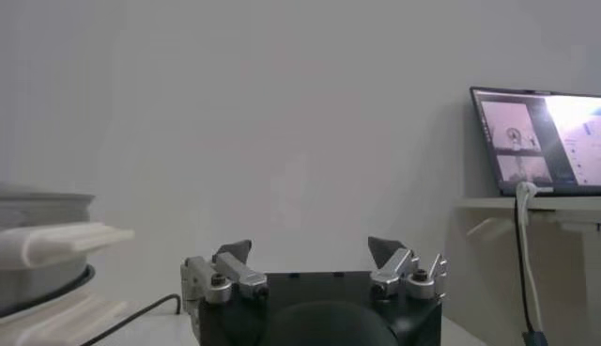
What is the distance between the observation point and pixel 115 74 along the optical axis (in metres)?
0.60

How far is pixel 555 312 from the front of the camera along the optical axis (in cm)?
54.5

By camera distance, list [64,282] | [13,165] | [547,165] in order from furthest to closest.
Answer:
[547,165], [13,165], [64,282]

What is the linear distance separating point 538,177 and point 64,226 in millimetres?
770

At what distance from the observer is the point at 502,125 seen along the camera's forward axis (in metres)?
0.66

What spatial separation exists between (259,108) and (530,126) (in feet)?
1.93

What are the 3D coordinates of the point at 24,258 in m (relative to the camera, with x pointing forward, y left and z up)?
(0.187, 0.170, -0.049)

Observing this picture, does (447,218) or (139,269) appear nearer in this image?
(139,269)

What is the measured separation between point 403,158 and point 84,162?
2.098ft

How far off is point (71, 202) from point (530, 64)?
92.2 cm

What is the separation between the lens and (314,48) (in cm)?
65.8

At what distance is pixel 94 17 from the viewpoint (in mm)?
605

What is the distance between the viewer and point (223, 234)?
1.998ft

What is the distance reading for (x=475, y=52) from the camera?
2.333 ft

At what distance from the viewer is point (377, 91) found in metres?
0.67

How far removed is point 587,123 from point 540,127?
0.13m

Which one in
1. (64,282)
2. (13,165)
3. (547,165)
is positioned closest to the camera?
(64,282)

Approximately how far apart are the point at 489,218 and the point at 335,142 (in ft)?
1.10

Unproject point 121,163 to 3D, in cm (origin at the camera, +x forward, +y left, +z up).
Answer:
(59.5, 35.0, 3.0)

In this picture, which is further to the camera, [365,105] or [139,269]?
[365,105]

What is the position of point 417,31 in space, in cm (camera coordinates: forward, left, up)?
(69.4, -25.9, 33.2)

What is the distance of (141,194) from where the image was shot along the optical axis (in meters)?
0.60

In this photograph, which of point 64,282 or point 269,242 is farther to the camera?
point 269,242
